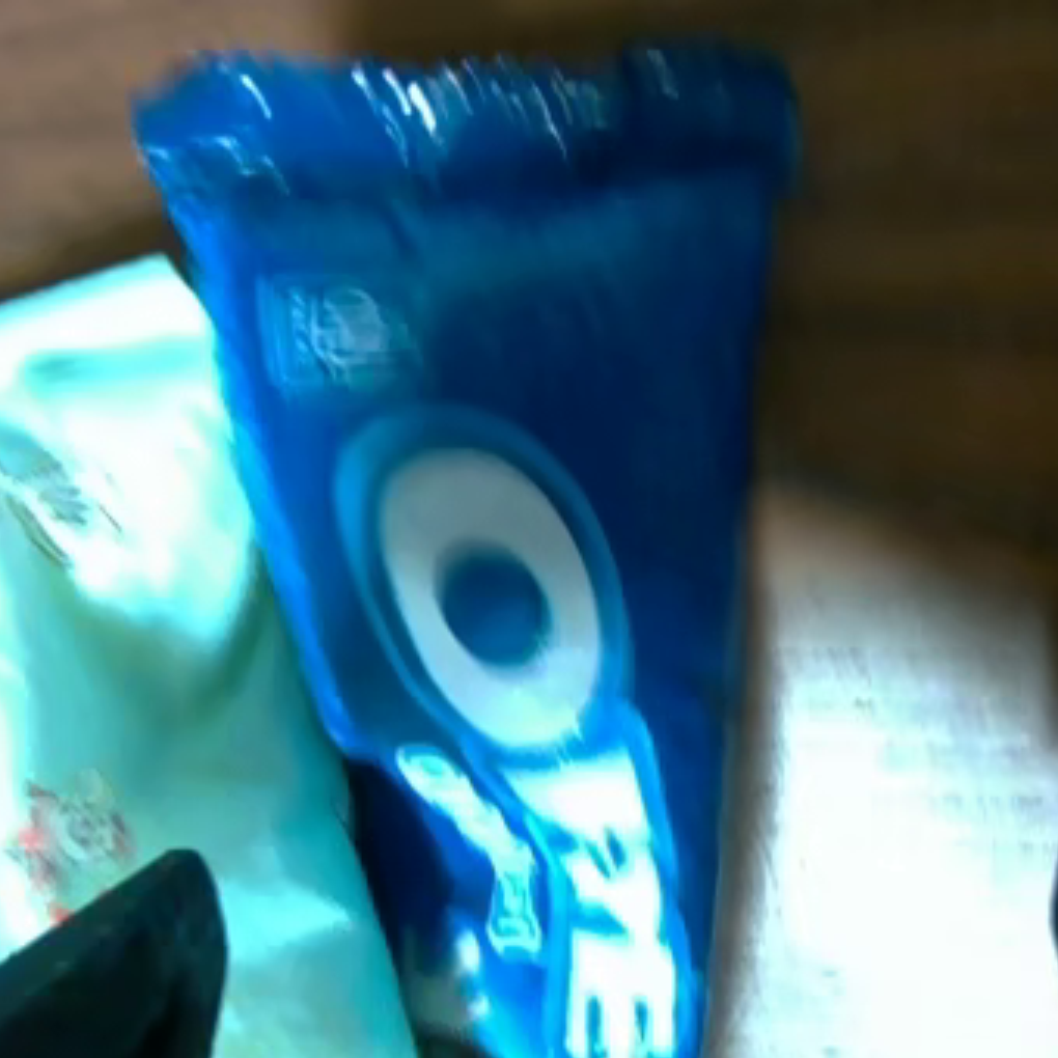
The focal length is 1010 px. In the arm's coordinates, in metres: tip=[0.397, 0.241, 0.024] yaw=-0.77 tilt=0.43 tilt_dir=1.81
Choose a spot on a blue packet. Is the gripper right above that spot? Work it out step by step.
Blue packet: pixel (480, 228)
Where the gripper would land: (630, 899)
Error right in the picture: about -0.011 m
Error up in the picture: about 0.063 m
Picture right, in the arm's axes = (cos(yaw), sin(yaw)) = (cos(-0.77), sin(-0.77)) = (0.718, -0.696)
Picture up, in the arm's axes = (-sin(yaw), cos(yaw)) = (0.696, 0.718)
Move = error right * picture right + error up * picture up = -0.011 * (0.718, -0.696) + 0.063 * (0.696, 0.718) = (0.036, 0.053) m
Target = tip + move = (0.397, 0.241) + (0.036, 0.053) = (0.433, 0.294) m
Distance to move = sqrt(0.036^2 + 0.053^2) = 0.064 m
Lined up (within 0.02 m)? 0.064 >= 0.02, so no
